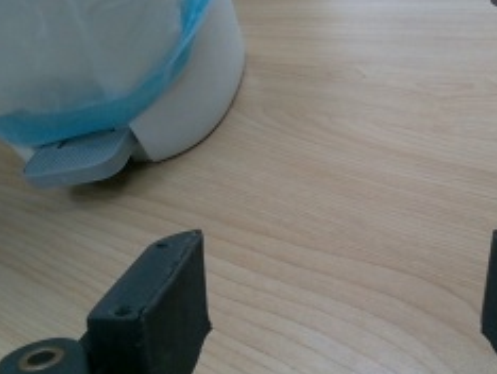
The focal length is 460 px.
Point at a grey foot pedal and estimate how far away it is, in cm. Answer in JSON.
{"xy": [79, 160], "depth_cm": 27.3}
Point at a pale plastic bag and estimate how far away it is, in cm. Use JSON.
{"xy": [47, 58], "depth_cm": 23.1}
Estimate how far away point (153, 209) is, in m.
0.276
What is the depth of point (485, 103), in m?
0.271
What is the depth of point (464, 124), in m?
0.262
